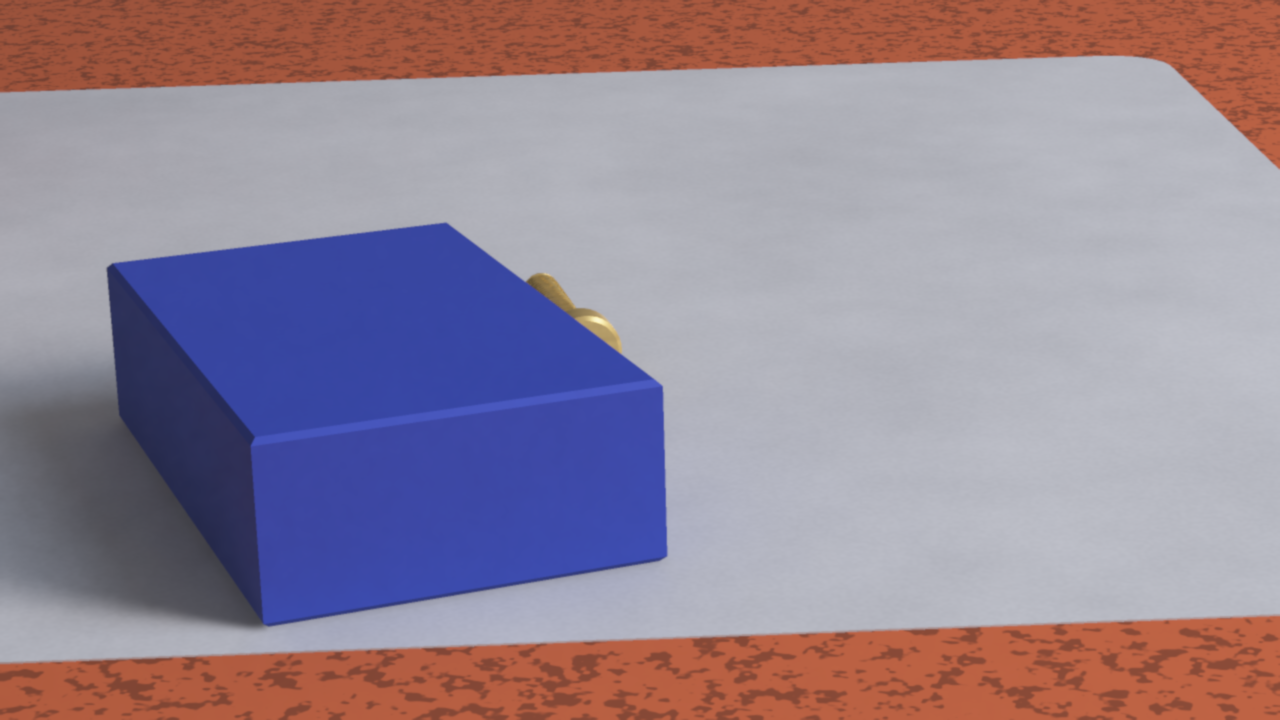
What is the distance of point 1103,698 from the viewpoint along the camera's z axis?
0.32 meters

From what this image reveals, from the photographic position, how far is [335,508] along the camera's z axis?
0.34m

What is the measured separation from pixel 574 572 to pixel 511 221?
0.586ft

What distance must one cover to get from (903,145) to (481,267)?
0.19 metres

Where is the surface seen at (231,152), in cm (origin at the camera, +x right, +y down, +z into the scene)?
(-8.4, -4.3, 58.7)

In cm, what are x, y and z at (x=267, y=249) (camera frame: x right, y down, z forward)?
(-5.5, -1.6, 41.9)

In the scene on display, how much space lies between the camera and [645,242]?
510 millimetres

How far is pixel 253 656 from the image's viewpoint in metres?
0.34

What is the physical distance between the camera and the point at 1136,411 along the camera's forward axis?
0.41m

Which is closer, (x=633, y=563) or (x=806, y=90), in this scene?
(x=633, y=563)

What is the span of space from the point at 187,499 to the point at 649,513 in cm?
6.5

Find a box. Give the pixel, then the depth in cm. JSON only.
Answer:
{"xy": [385, 420], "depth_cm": 34.2}

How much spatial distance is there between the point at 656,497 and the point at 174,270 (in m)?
0.09

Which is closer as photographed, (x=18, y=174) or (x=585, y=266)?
(x=585, y=266)

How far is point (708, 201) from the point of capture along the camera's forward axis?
53.7cm

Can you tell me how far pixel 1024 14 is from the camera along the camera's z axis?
0.71 metres

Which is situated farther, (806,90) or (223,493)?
(806,90)

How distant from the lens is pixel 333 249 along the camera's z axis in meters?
0.42
